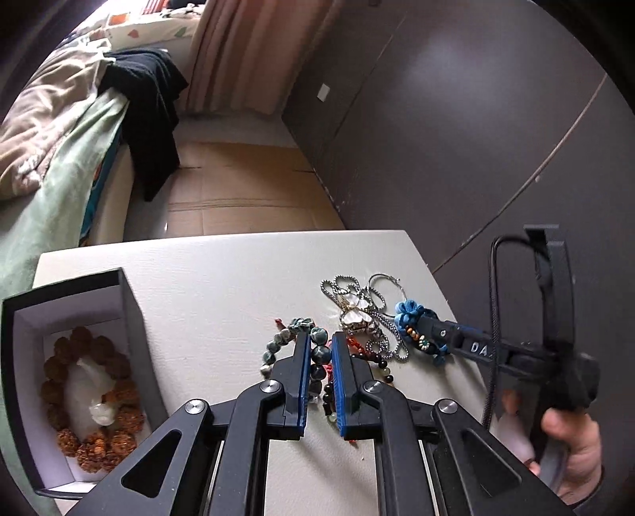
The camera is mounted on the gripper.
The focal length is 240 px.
Is pixel <377, 189> more in the foreground than pixel <443, 247>?
=> no
In this picture, how far from the camera is pixel <433, 371>? A rough figure will do.
=> about 0.21m
Can you estimate how far pixel <377, 189> is from pixel <415, 341>? A rough figure will do.
=> about 0.70m
What distance is pixel <346, 311> from the camera at? A rough figure will do.
=> about 0.21m
Can you tell how far pixel <203, 438> is from the camera? A rough figure will do.
=> about 0.05m
Relative to pixel <415, 341>, how far back does pixel <443, 278> sit? A rough figure will do.
=> about 0.42m
I want to know how far pixel <443, 247> is from pixel <346, 311>. A rough figure will do.
=> about 0.53m
